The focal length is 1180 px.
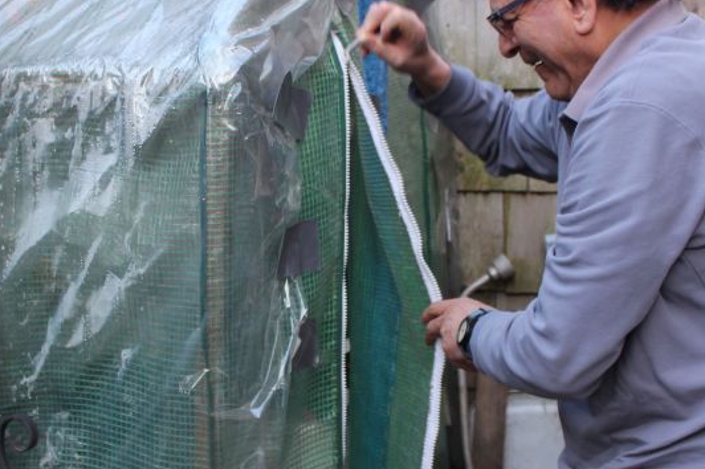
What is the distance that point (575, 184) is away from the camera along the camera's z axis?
1886 millimetres

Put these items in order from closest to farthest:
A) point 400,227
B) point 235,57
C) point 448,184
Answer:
point 235,57 → point 400,227 → point 448,184

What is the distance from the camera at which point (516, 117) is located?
253 cm

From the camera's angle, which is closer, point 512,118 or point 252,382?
point 252,382

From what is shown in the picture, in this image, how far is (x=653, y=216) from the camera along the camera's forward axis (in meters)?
1.78

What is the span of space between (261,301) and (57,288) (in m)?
0.33

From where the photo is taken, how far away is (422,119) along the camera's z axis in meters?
2.98

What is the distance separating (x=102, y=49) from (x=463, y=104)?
913 mm

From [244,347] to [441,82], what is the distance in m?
0.88

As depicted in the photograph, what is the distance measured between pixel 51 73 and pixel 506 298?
7.64 ft

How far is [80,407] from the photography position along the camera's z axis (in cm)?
189

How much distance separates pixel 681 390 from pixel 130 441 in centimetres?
87

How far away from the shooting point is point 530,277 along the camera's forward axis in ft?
12.7

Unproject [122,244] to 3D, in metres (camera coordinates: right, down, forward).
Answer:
(-0.36, 0.02, 1.84)

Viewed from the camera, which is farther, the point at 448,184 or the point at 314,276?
the point at 448,184

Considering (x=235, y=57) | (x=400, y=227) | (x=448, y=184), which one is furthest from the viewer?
(x=448, y=184)

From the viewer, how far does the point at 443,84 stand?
8.15 ft

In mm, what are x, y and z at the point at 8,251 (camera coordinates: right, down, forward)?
(-557, 27, 1889)

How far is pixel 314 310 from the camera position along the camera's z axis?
6.55 ft

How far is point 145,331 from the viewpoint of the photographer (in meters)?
1.84

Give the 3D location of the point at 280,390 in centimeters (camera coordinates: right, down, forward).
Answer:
(-12, 25, 190)

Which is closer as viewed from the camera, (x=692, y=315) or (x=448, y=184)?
(x=692, y=315)

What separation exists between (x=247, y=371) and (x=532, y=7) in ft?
2.65
